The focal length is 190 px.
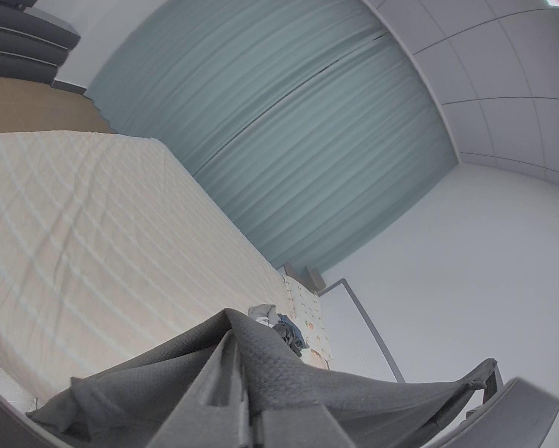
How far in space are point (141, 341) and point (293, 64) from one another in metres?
2.110

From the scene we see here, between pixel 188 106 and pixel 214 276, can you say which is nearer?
pixel 214 276

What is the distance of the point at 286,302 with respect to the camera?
137.2cm

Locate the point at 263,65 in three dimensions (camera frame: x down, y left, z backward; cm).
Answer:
(-141.4, 9.7, -143.4)

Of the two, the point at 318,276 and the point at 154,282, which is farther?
the point at 318,276

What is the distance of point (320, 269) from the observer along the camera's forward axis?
2184mm

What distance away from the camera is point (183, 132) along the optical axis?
1.540 metres

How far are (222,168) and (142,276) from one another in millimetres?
1409

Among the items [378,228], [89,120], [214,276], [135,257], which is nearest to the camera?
[135,257]

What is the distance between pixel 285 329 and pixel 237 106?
1.741 metres

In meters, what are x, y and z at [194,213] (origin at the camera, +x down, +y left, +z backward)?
(-0.065, 0.490, -1.038)

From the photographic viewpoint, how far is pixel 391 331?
1156 millimetres

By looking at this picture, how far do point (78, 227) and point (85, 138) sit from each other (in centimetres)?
48.8

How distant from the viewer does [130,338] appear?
319mm

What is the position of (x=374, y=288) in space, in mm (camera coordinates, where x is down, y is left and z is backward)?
(547, -837, -1571)

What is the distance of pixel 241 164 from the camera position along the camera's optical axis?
1707 mm

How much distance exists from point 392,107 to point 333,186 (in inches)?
41.09

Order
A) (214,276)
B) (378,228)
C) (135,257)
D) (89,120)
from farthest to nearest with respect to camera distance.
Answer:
(378,228) → (89,120) → (214,276) → (135,257)

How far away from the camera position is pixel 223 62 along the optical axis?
1379 mm

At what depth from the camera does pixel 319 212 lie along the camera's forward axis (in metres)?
1.948

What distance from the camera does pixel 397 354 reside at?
3.264 ft

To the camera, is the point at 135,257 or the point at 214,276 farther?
the point at 214,276

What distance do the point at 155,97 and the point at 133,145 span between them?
0.977 meters
